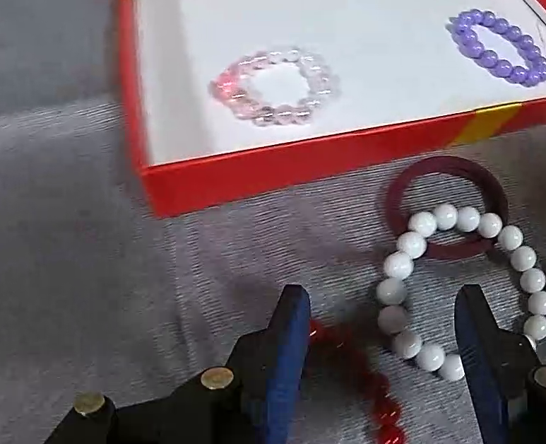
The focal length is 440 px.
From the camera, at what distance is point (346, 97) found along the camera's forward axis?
0.609ft

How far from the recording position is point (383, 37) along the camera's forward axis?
0.206 meters

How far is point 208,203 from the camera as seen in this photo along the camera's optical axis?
161 mm

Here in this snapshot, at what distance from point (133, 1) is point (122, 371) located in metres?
0.188

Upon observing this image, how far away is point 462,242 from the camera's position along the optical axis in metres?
0.157

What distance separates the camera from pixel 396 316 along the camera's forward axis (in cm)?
14.1

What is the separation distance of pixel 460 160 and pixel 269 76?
9.3cm

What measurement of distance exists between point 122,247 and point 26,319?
0.159ft

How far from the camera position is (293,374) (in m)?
0.098

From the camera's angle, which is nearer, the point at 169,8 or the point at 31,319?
the point at 31,319

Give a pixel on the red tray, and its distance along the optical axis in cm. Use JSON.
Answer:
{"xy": [379, 141], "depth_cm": 15.5}

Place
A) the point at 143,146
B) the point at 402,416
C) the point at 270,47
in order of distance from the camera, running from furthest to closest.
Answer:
the point at 270,47, the point at 143,146, the point at 402,416

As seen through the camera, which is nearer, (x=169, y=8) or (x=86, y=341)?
(x=86, y=341)

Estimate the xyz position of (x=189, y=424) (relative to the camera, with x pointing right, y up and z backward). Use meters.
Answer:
(-0.017, -0.037, -0.073)

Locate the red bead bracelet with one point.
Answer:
(354, 436)

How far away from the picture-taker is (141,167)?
5.37 inches

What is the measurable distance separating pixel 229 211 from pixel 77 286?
6.6cm

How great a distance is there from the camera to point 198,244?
158 mm

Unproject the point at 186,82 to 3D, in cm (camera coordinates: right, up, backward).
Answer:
(-4.2, 6.2, -18.8)
